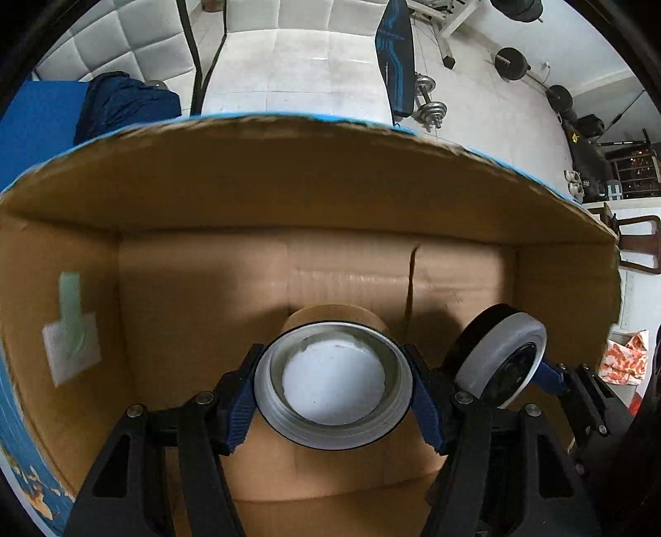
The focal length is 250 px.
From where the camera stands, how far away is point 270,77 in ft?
1.338

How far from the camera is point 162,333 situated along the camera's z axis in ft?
0.445

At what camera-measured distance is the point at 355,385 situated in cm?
9.3

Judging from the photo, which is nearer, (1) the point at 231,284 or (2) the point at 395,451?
(1) the point at 231,284

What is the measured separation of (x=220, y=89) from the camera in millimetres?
386

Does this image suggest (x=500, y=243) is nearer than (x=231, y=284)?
No

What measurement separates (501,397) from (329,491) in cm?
17.6

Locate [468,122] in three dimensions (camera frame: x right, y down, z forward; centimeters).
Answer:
(70.0, -81.0, 97.8)

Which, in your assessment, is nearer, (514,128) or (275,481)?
(275,481)

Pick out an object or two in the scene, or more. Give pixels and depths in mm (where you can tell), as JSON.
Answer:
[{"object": "open cardboard box", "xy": [289, 174]}, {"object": "gold jar", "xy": [334, 386], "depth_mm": 93}, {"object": "white container", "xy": [502, 357], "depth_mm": 101}]

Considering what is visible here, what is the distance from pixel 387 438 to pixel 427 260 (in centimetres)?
14.8

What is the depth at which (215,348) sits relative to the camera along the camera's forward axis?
14.5 cm

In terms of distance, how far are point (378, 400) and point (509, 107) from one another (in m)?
1.904

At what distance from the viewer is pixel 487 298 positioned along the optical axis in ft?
0.609

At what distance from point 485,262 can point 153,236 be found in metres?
0.244

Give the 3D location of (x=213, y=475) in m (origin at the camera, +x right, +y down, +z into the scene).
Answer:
(-0.028, 0.046, 0.042)

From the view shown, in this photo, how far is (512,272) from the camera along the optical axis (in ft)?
0.618

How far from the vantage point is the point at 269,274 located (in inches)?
5.83
